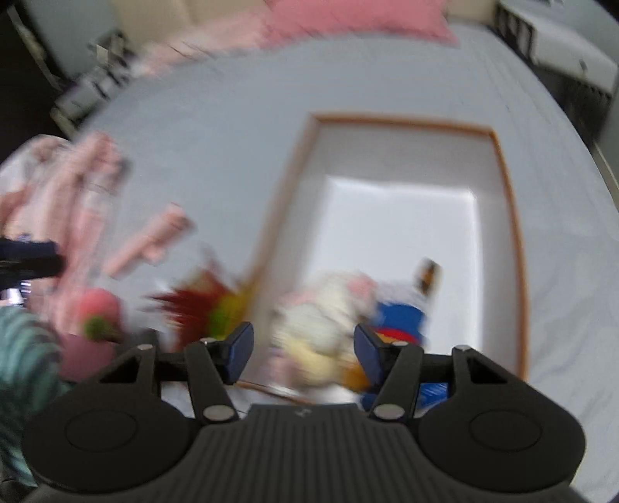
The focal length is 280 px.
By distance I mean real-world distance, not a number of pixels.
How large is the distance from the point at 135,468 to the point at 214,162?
1.732ft

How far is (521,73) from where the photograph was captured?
50.1 cm

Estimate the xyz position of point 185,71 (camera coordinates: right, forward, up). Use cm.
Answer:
(-43.6, 83.0, 69.8)

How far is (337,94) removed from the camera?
53.2 centimetres

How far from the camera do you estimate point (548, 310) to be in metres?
0.258

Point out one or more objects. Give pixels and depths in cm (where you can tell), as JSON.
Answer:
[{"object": "blue shirt", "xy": [402, 321], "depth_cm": 23.7}, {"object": "white bunny plush", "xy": [325, 310], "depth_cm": 25.5}, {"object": "pink ball-like toy", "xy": [99, 306]}, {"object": "teal striped sleeve", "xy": [23, 348]}, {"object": "feathery toy", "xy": [209, 306]}]

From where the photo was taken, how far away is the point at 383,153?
337 millimetres

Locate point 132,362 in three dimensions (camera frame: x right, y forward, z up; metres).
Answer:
(-0.054, 0.076, -0.032)

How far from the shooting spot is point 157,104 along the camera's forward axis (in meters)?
0.730

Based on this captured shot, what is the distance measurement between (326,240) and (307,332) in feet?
0.503

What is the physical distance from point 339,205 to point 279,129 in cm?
23.1

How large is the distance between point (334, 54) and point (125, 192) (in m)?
0.632

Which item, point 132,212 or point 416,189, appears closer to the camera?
point 416,189

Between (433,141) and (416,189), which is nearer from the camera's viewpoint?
(433,141)

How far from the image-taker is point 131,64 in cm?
115.2

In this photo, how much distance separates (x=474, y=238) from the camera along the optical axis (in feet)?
1.042

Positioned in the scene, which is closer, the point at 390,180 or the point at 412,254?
the point at 412,254

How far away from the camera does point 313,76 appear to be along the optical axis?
1.946ft
